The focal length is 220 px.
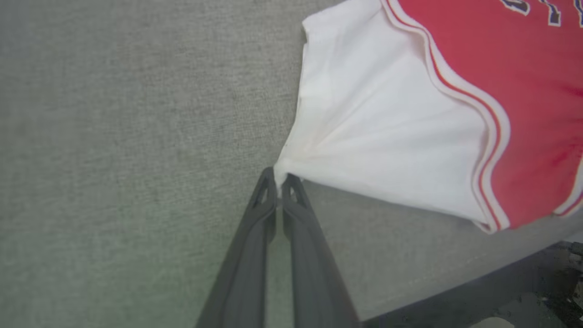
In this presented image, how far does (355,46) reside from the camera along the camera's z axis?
0.132 metres

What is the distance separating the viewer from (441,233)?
0.124m

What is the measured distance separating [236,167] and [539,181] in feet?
0.579

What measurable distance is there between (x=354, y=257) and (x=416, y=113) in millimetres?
87

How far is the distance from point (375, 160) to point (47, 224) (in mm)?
168

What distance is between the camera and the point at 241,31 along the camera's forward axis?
0.431ft

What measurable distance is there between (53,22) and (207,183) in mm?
149

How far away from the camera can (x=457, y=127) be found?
0.416 ft

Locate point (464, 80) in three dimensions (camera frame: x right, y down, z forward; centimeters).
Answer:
(10.6, -4.7, 13.3)

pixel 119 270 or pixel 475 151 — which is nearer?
pixel 119 270

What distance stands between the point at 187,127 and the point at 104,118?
4.5cm

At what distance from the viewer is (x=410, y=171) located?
0.123 meters

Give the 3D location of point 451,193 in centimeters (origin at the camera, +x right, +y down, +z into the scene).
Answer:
(9.1, 2.0, 12.3)

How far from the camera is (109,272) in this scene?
100 millimetres

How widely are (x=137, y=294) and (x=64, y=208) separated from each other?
55 mm

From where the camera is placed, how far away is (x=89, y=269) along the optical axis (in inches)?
3.92

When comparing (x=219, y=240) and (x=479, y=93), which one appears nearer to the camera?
(x=219, y=240)

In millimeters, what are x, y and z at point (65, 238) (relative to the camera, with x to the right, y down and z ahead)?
(-107, 39, 101)

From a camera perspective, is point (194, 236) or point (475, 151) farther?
point (475, 151)

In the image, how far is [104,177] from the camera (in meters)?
0.108

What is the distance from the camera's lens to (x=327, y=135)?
12.0 cm
